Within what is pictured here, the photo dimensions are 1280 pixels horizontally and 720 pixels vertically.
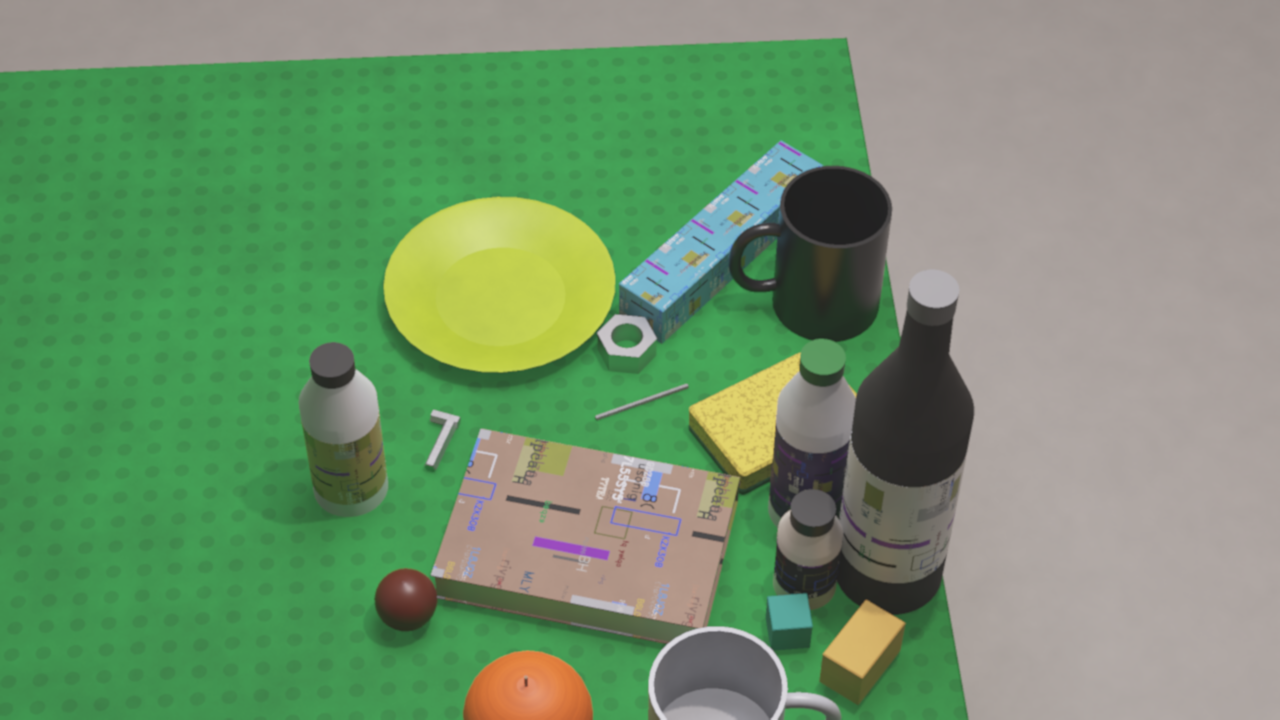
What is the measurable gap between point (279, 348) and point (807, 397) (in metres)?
0.44

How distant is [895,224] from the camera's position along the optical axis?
284.2cm

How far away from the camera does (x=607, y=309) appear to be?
1741mm

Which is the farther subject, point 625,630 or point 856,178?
point 856,178

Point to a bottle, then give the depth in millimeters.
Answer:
(808, 549), 1546 millimeters

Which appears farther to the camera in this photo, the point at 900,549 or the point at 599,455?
the point at 599,455

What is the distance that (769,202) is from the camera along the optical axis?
1786mm

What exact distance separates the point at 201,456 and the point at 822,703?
500 millimetres

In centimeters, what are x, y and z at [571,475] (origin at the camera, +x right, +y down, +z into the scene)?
(-4.8, 8.2, 163.4)

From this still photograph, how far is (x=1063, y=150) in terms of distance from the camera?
2.92 metres

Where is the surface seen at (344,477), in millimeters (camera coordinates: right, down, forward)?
(-205, 82, 1607)

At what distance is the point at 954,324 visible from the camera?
8.997ft

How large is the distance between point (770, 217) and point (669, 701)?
1.382 feet

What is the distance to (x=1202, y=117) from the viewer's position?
2.96m

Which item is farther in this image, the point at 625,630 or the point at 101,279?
the point at 101,279

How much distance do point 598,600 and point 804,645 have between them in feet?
0.47

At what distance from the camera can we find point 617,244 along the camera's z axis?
1.81 metres

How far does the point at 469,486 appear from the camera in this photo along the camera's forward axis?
1.63m
